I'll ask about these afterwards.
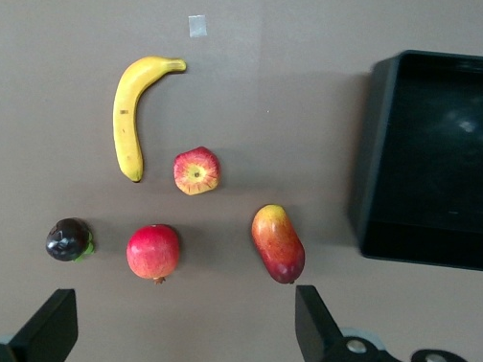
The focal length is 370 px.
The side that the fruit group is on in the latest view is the left.
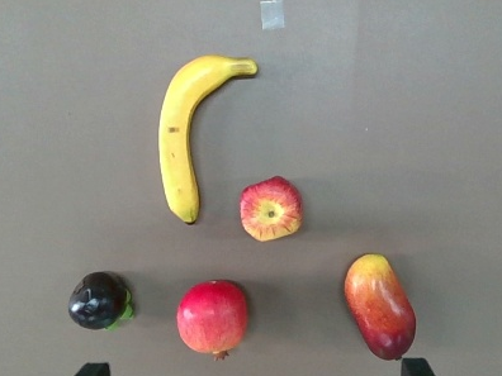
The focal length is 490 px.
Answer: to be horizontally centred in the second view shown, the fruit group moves left.
